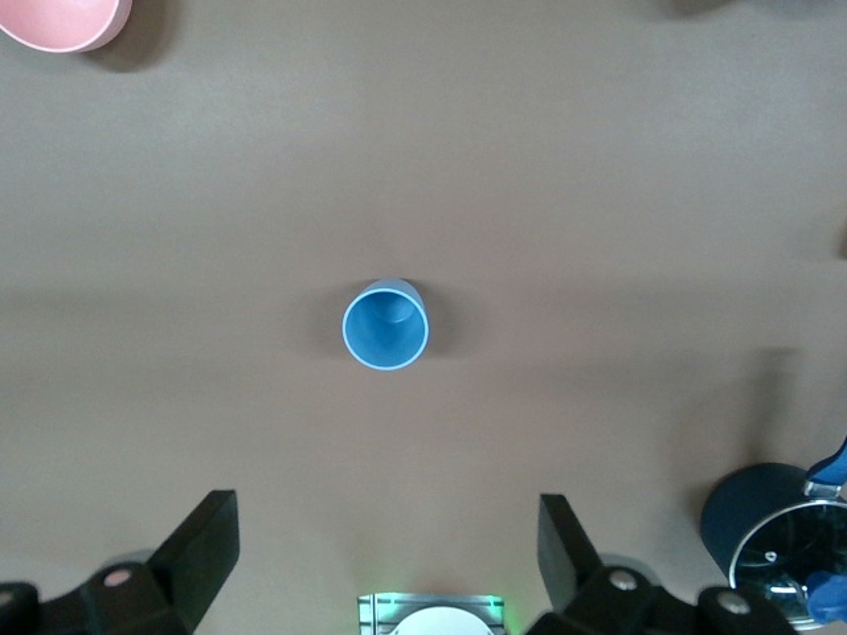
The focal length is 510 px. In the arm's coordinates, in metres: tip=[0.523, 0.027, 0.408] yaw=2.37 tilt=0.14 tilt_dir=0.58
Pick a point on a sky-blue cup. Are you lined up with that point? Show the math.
Sky-blue cup: at (387, 324)
Where the gripper would land: (424, 278)
Offset right in the picture ≈ -0.042 m
Offset up in the picture ≈ -0.051 m
Picture right, in the arm's axes = (cos(yaw), sin(yaw)) = (cos(2.37), sin(2.37)) = (-0.717, 0.697)
Picture up, in the arm's axes = (-sin(yaw), cos(yaw)) = (-0.697, -0.717)
Move = offset right × picture right + offset up × picture up = -0.042 × (-0.717, 0.697) + (-0.051) × (-0.697, -0.717) = (0.066, 0.007) m
Target = tip + move = (0.523, 0.027) + (0.066, 0.007) = (0.589, 0.034) m
Length of the move = √(0.066² + 0.007²) = 0.066 m
Lined up (within 0.02 m)? 0.066 ≥ 0.02, so no
